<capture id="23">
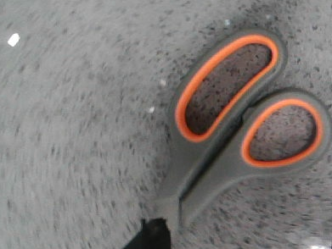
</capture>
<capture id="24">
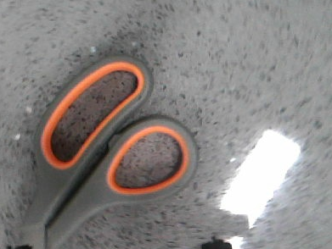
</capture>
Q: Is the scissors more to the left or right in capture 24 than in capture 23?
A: left
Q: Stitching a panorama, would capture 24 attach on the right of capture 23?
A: yes
